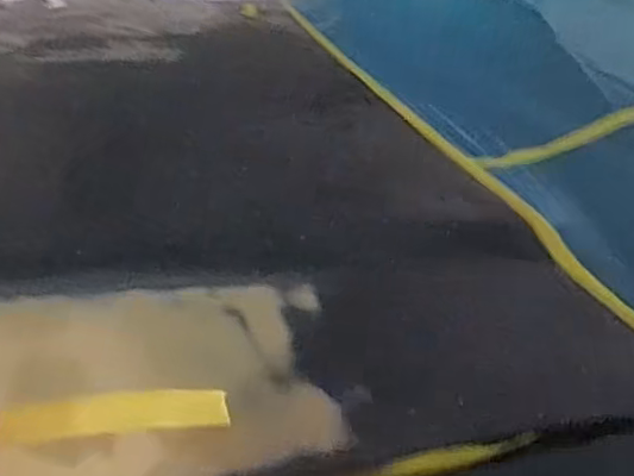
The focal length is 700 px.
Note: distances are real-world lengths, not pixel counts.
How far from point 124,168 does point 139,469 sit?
1.556 ft

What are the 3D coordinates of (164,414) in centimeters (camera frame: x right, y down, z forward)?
(-5.6, 6.5, 26.2)

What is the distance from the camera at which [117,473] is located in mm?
355

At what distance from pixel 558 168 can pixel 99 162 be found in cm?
48.8

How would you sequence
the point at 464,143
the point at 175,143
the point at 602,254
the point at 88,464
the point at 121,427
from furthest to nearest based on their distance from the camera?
1. the point at 175,143
2. the point at 464,143
3. the point at 602,254
4. the point at 88,464
5. the point at 121,427

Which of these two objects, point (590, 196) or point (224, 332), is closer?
point (224, 332)

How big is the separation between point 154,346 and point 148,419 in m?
0.191

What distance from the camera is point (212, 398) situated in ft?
0.876

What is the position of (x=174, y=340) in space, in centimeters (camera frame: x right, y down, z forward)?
(-9.0, 6.5, 44.9)

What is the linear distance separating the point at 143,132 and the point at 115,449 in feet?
1.674

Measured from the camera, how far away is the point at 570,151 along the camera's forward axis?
0.600 meters

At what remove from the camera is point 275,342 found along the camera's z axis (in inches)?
17.33

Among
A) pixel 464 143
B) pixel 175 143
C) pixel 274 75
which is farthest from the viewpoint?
pixel 274 75

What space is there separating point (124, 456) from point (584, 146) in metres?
0.443

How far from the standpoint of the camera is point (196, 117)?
81.0cm

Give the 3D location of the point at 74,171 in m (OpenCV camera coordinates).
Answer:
(-0.266, -0.073, 0.782)

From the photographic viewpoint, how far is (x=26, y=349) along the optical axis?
43.9 centimetres

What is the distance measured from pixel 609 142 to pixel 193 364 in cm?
38.8

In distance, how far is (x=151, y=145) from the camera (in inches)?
30.97

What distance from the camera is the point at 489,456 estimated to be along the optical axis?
1.303 ft

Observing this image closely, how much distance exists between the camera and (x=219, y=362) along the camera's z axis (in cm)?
43.4

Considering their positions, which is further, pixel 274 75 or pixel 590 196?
pixel 274 75

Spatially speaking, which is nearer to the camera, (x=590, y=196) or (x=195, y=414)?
(x=195, y=414)
